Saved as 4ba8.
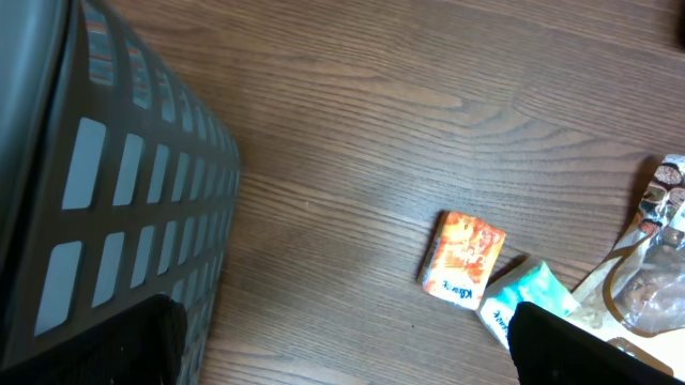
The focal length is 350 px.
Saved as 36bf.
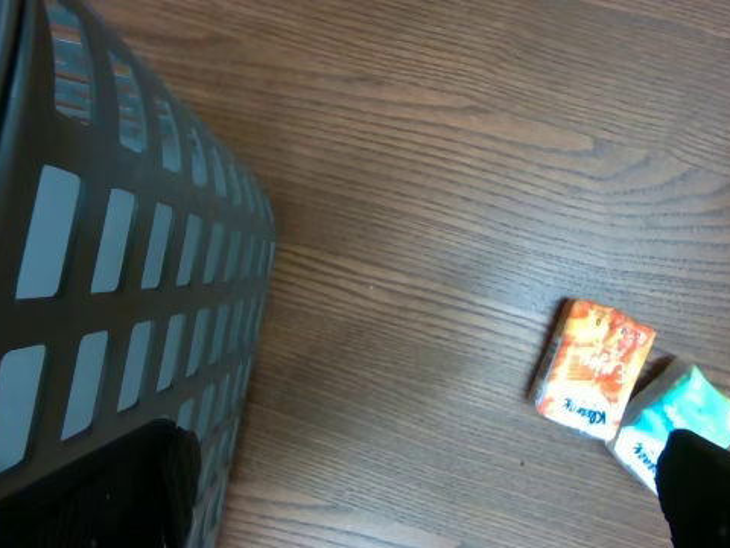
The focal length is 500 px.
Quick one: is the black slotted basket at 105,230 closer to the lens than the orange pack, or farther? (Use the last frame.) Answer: closer
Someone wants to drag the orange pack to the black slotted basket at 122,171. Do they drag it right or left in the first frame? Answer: left
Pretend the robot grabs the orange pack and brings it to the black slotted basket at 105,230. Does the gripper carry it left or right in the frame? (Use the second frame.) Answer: left
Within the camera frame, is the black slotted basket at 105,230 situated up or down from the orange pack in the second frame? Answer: up
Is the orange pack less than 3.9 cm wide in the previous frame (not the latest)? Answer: Nope
